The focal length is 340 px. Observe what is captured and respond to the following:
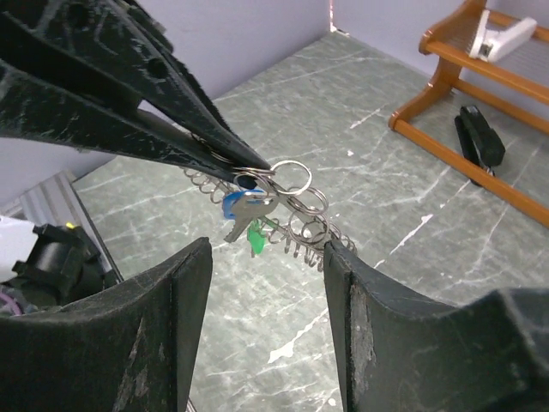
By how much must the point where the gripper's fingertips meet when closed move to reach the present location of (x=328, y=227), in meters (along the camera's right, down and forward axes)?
(0.029, -0.004, 0.035)

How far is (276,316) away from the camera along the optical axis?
0.465 m

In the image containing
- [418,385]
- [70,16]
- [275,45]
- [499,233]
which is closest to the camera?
[418,385]

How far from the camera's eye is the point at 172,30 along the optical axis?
636 mm

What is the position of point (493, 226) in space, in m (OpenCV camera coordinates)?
(0.320, 0.034, 0.503)

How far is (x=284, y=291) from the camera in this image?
0.484 metres

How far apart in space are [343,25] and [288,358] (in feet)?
2.614

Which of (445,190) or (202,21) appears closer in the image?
(445,190)

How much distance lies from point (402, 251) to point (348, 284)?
436 millimetres

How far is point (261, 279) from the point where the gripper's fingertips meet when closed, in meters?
0.362

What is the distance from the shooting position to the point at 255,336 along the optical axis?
1.488 feet

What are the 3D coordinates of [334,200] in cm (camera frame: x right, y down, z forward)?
(9.0, -0.5, 56.3)

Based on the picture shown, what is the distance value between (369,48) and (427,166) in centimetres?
37.3

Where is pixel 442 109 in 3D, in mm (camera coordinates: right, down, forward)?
(313, -182, 650)

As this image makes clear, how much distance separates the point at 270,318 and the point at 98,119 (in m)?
0.394

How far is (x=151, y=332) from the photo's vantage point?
0.268ft

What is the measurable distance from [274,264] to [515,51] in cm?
48.0

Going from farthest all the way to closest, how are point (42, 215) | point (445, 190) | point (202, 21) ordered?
1. point (202, 21)
2. point (42, 215)
3. point (445, 190)

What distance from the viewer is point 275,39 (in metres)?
0.801

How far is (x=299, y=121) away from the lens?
0.679 meters

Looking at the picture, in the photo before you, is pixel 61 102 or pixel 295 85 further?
pixel 295 85

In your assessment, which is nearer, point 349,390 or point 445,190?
point 349,390

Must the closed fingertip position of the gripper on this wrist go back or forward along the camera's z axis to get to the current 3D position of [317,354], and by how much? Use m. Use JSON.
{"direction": "forward", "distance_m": 0.282}

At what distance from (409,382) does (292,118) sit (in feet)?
2.167

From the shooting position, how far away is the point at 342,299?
10.5 cm

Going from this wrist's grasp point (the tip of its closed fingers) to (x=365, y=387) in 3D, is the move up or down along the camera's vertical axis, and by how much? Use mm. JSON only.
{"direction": "down", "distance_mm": 27}

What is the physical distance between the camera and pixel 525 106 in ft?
1.980
